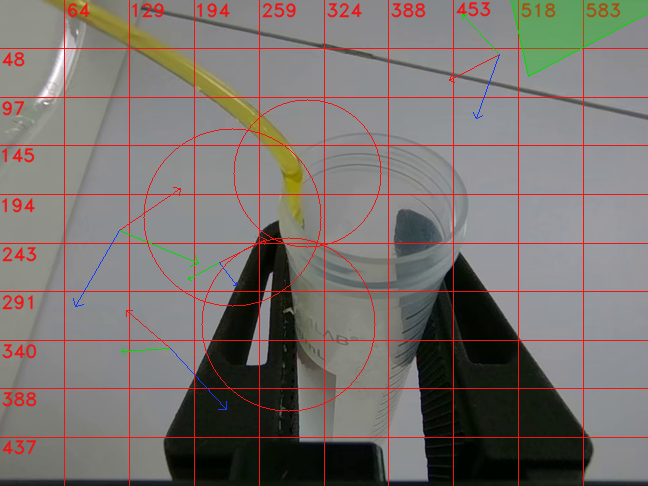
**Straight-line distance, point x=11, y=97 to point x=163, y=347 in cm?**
17.2

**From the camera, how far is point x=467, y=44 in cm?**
39.4

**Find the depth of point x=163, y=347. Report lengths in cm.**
29.5

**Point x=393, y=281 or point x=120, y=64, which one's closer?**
point x=393, y=281

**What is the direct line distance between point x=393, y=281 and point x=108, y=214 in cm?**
26.5

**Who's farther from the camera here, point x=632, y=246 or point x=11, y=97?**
point x=632, y=246

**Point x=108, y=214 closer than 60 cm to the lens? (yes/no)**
Yes.

